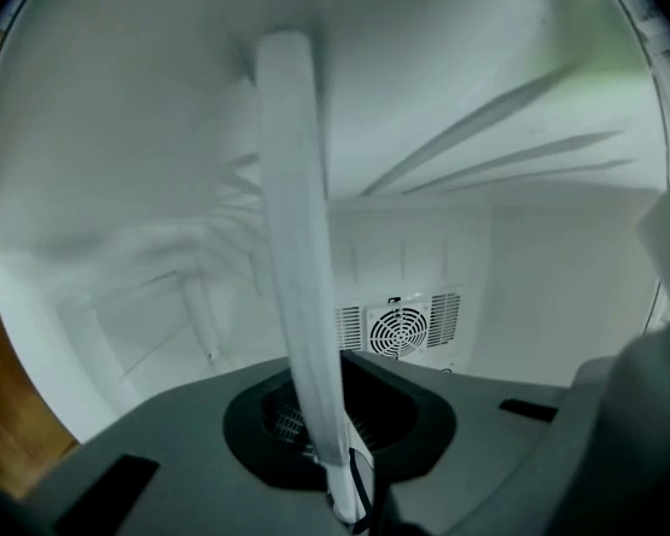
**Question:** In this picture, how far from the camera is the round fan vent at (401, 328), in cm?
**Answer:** 23.5

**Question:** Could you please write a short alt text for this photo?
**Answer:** A wrist or gripper camera looks into a pale, mostly empty enclosure, with a long whitish bar crossing the view.

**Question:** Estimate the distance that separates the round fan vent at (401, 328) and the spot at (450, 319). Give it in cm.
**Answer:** 7.9

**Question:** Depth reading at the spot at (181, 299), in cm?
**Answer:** 17.1

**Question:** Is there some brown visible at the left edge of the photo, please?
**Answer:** Yes, a brown surface can be seen at the lower left edge.

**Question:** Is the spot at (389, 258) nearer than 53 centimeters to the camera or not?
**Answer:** Yes

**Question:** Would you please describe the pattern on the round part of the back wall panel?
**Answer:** It has dark curved slots arranged in concentric rings.

